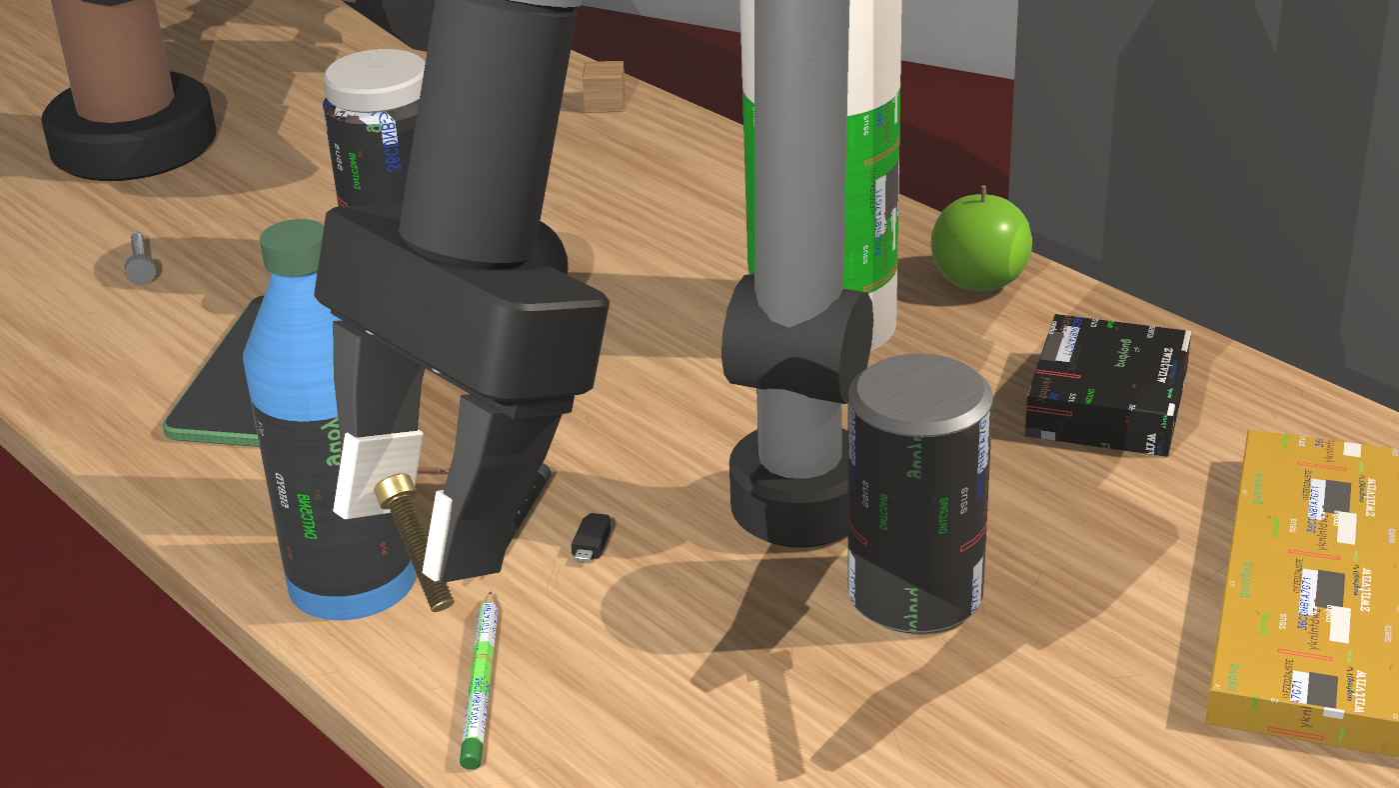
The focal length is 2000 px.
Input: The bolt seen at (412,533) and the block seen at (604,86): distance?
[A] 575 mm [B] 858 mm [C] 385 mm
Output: B
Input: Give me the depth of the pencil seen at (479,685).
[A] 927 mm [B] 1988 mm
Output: A
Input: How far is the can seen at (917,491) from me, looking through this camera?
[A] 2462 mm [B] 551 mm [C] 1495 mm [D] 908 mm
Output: D
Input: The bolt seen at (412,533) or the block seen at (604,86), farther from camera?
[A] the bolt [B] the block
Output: B
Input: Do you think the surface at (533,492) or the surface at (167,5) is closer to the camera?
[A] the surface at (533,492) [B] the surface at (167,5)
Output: A
